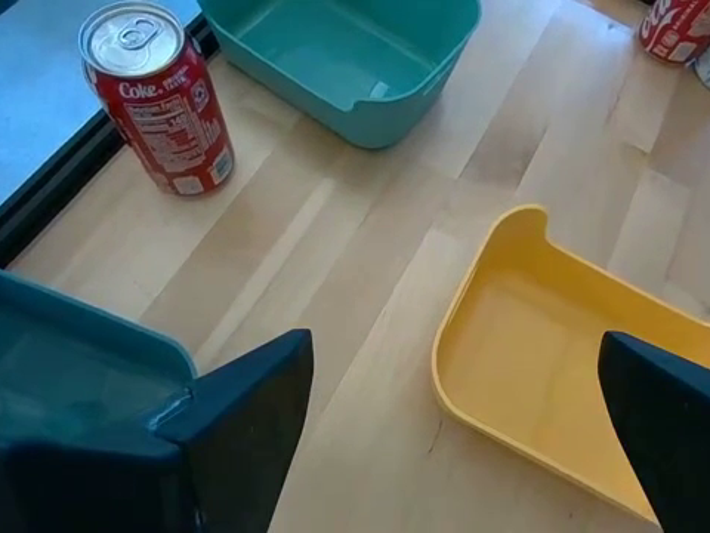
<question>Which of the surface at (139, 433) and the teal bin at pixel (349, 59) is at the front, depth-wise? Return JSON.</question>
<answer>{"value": "surface at (139, 433)"}</answer>
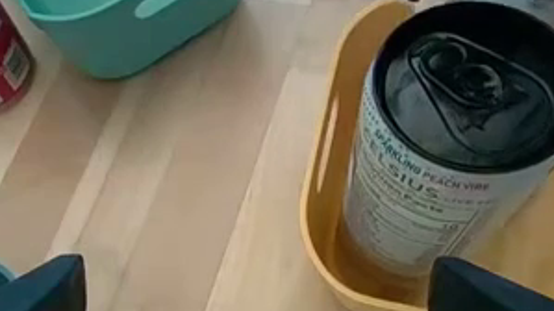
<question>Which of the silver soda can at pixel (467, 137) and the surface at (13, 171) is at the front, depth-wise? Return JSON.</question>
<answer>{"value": "silver soda can at pixel (467, 137)"}</answer>
